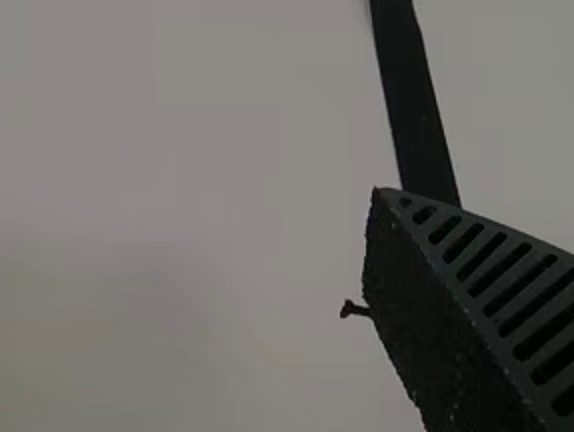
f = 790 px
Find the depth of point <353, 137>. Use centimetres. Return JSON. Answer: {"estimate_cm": 37}
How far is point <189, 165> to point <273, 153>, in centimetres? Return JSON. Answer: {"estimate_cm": 4}
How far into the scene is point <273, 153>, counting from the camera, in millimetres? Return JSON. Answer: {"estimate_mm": 359}
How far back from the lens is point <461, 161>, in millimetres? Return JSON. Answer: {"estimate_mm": 368}
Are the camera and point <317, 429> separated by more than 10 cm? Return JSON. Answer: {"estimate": true}
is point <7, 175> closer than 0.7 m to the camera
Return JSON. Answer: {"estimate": true}
